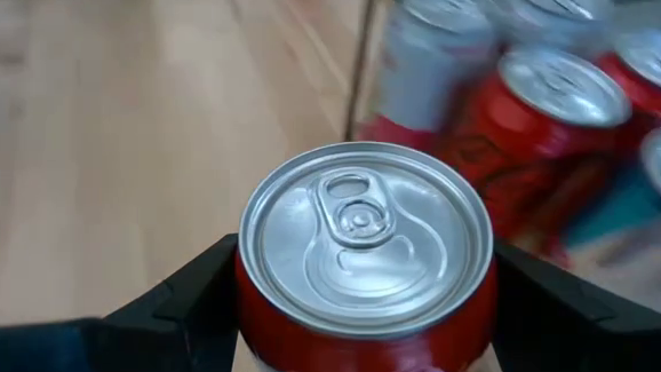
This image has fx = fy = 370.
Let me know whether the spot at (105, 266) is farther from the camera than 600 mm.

no

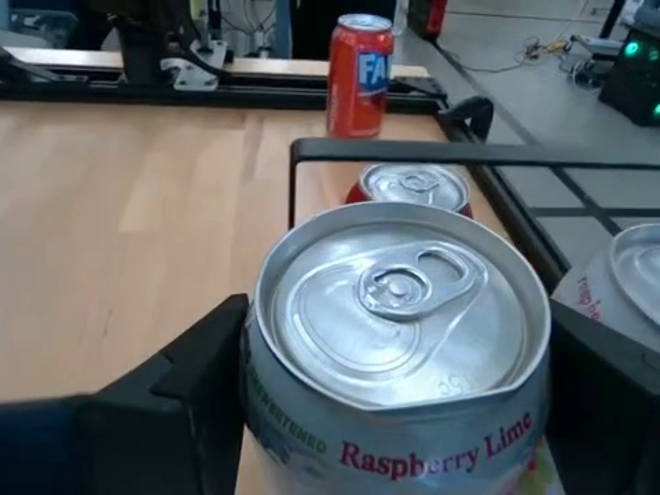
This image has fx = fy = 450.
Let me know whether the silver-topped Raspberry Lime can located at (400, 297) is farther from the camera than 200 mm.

no

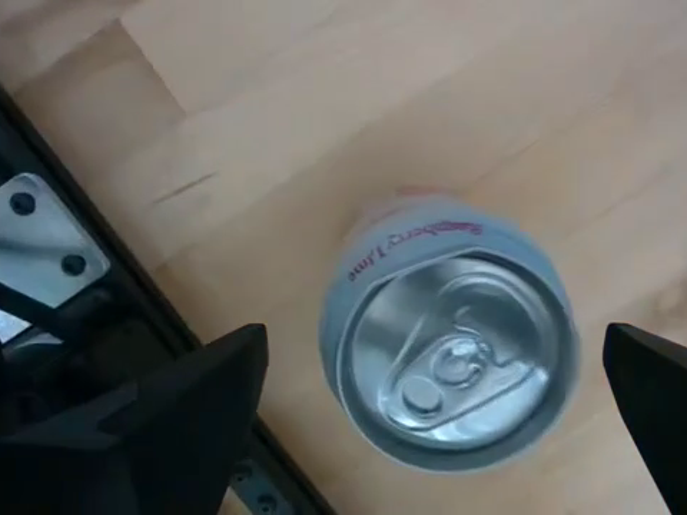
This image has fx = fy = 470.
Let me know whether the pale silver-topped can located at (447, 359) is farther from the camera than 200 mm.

no

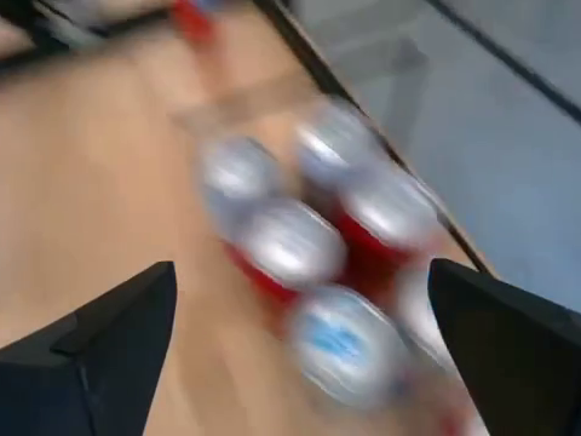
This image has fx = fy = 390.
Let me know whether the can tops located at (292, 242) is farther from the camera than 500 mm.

no

